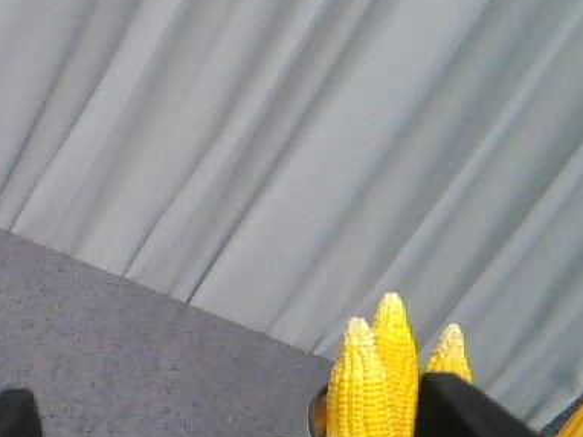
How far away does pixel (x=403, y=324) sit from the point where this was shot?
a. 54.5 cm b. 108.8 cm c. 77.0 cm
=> a
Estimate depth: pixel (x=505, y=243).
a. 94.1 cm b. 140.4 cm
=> a
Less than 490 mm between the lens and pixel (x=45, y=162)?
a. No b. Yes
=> a
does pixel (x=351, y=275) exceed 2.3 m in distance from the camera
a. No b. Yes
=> a
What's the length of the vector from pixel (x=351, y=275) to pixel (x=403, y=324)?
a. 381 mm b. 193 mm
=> a
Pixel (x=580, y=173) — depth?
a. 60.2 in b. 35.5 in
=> b
